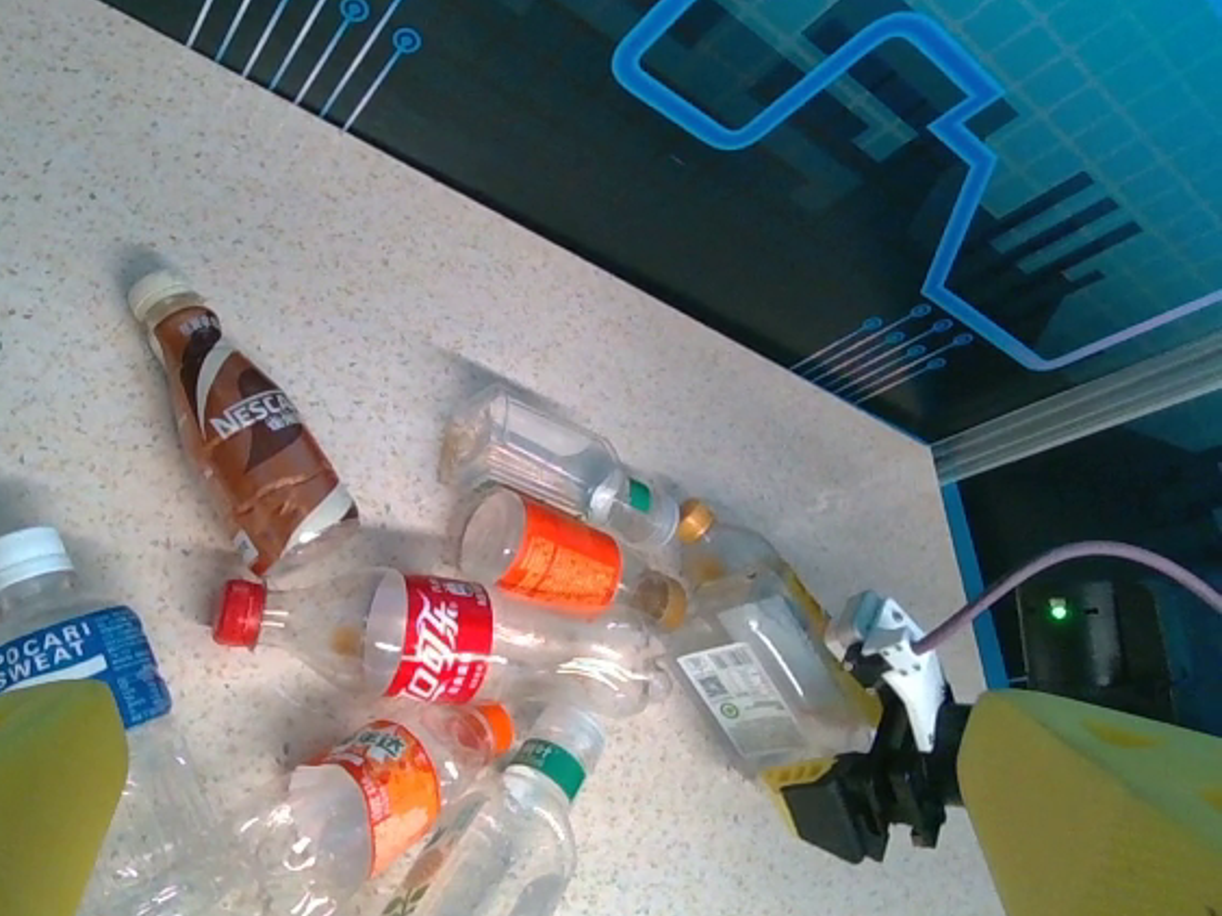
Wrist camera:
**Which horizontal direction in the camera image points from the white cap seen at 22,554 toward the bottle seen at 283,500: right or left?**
right

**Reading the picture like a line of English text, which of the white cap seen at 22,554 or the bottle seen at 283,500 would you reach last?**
the bottle

